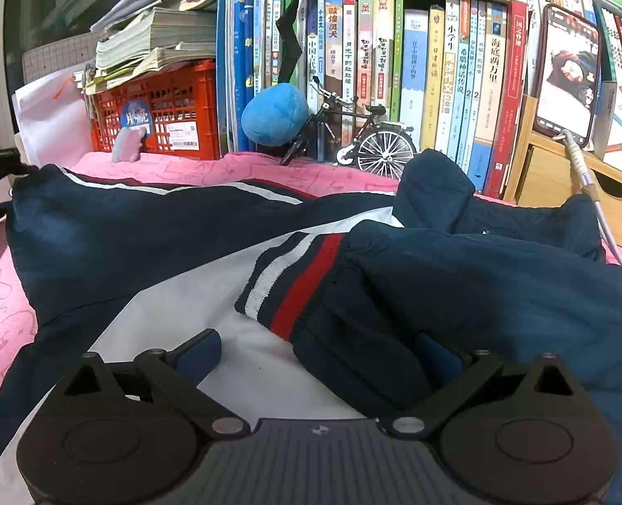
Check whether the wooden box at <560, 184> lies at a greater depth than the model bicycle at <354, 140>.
No.
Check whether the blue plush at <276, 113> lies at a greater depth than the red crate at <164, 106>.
No.
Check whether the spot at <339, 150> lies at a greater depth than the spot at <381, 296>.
Yes.
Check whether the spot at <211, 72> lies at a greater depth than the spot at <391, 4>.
Yes.
